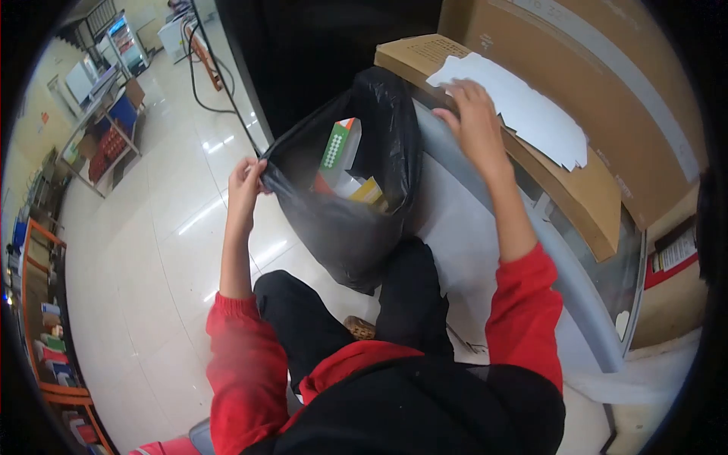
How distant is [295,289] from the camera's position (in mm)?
622

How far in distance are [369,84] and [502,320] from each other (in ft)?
1.652

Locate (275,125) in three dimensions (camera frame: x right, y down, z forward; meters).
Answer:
(-0.248, -0.299, 0.624)

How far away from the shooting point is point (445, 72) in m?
0.358

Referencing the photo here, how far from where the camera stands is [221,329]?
26.9 cm

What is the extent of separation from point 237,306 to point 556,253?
50.3 cm

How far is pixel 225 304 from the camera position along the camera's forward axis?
285 millimetres

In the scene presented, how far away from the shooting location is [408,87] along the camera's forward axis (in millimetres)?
405

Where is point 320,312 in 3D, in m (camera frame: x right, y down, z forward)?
(-0.105, 0.233, 0.599)

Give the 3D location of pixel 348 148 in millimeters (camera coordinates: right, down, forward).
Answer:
(-26, -197, 576)

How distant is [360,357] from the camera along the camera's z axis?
1.394 ft

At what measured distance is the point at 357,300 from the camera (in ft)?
3.505

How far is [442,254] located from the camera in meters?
0.618

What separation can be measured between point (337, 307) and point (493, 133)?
93.9cm

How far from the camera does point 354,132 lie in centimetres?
55.1
